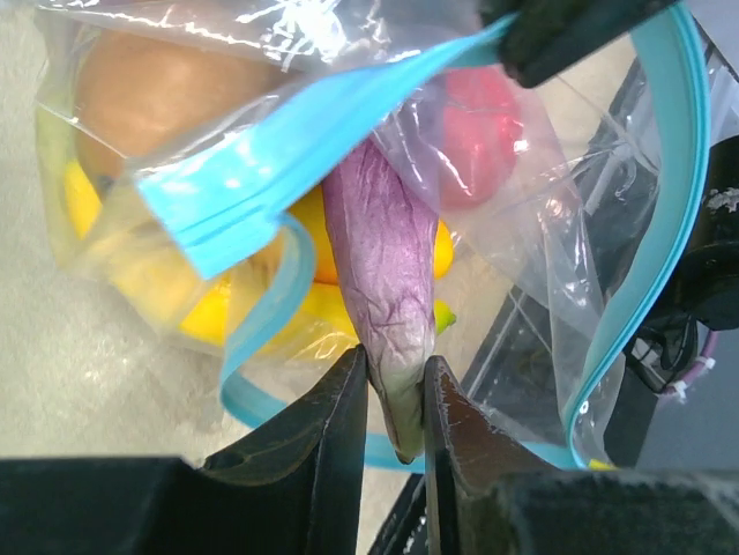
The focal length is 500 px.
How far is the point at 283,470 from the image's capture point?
7.0 centimetres

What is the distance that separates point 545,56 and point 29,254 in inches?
8.78

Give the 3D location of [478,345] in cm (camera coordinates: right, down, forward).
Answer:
(6.6, 4.1, 29.5)

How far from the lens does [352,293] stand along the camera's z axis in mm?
137

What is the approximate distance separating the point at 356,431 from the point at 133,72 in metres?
0.10

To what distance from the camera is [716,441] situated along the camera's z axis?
34.8cm

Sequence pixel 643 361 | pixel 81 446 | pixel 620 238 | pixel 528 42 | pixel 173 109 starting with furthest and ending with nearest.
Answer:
1. pixel 620 238
2. pixel 643 361
3. pixel 81 446
4. pixel 173 109
5. pixel 528 42

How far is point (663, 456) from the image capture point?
1.066ft

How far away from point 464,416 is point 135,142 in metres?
0.10

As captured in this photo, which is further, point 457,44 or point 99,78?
point 99,78

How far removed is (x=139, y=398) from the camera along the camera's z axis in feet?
0.74

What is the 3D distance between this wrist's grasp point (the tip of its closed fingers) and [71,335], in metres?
0.15

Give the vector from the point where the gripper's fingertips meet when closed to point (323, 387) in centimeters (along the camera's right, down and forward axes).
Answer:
(-1.8, -0.1, -3.9)

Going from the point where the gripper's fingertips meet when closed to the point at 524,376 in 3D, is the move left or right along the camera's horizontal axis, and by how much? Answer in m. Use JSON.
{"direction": "right", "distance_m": 0.088}

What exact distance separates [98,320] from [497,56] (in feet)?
0.68

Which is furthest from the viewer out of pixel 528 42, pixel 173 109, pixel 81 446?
pixel 81 446

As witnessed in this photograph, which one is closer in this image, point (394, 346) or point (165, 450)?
point (394, 346)

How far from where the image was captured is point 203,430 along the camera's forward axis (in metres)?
0.23

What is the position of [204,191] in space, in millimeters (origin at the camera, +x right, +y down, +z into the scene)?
(-24, -13, 77)

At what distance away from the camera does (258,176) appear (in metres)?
0.08

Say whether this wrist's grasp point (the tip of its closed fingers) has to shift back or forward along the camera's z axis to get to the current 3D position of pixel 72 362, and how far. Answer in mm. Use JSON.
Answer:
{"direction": "forward", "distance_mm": 70}

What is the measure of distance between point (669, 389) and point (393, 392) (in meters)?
0.32

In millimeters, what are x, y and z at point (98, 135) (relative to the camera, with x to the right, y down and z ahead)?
(-68, -36, 133)

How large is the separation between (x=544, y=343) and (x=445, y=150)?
210 millimetres

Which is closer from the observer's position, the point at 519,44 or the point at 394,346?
the point at 519,44

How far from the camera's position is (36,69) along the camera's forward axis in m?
0.23

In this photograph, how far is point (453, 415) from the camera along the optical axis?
0.09 meters
